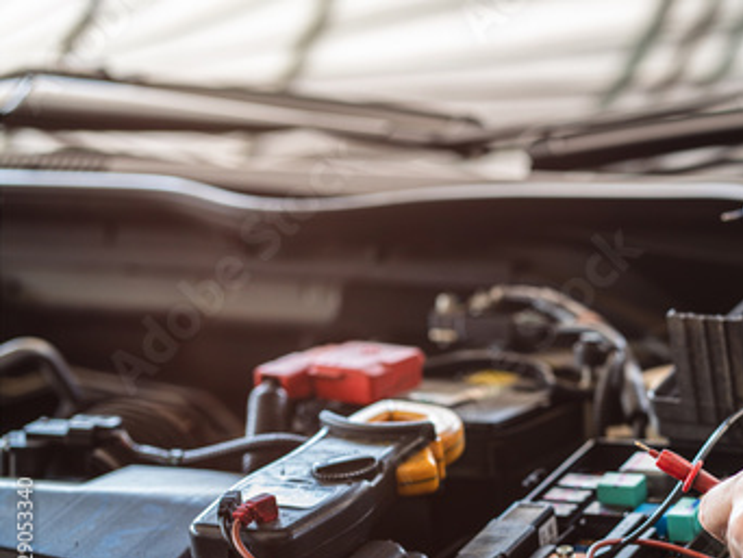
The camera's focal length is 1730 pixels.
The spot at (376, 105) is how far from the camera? 1.86 metres from the camera.
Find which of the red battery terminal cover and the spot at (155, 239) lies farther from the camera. The spot at (155, 239) is further away.
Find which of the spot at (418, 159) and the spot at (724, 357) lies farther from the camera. It's the spot at (418, 159).
